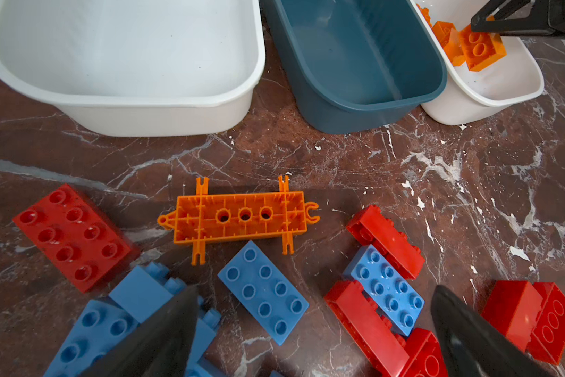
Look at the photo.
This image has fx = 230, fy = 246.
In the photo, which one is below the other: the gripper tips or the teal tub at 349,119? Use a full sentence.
The gripper tips appear below the teal tub at 349,119 in the photo.
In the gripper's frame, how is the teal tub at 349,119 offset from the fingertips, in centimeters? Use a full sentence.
In the end effector's own frame, reaching the teal tub at 349,119 takes a move of 3.5 cm to the right, 2.8 cm up and 14.9 cm forward.
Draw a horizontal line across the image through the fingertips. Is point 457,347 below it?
Yes.
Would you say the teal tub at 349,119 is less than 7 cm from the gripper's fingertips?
No
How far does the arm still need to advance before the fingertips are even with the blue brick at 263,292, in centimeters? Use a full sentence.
Looking down the gripper's axis, the fingertips are behind the blue brick at 263,292 by 5.2 cm.
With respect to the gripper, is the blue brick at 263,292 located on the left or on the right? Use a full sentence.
To line up with the blue brick at 263,292, the gripper must shift left.
